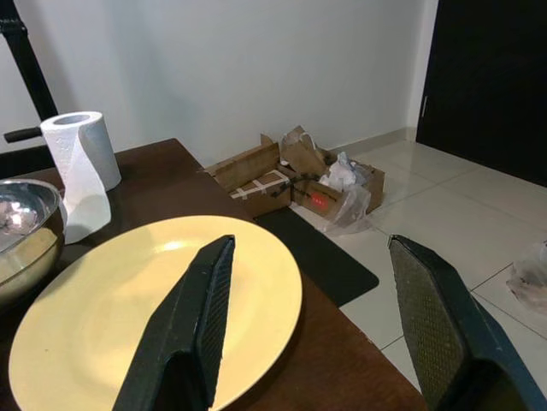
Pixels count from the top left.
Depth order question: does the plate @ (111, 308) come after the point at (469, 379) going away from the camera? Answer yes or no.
Yes
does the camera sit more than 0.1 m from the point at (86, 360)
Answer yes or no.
Yes
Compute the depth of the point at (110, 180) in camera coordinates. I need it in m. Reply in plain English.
The camera is separated from the point at (110, 180) by 0.458 m.
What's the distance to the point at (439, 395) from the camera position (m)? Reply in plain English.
The distance between the lens and the point at (439, 395) is 0.073 m.
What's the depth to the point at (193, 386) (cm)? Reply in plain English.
The range from the camera to the point at (193, 386) is 6.8 cm.
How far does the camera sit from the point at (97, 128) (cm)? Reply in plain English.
The point at (97, 128) is at a depth of 43.6 cm.
